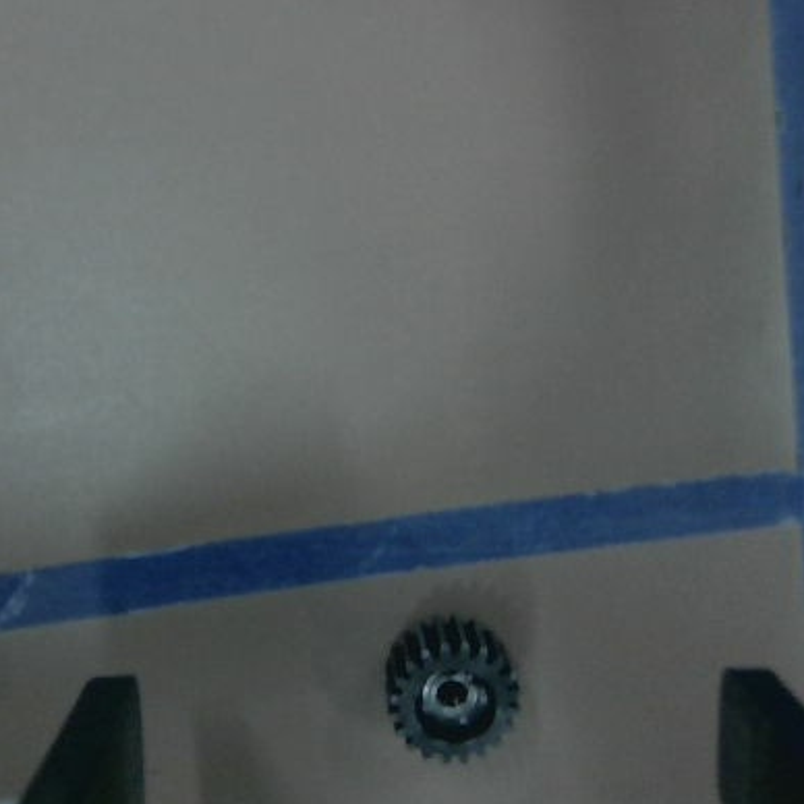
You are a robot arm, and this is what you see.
The distance from the camera to the small black bearing gear at (452, 686) is 16.4 centimetres.
Seen from the wrist camera, the small black bearing gear at (452, 686) is offset from the fingertips by 0.5 centimetres to the right.
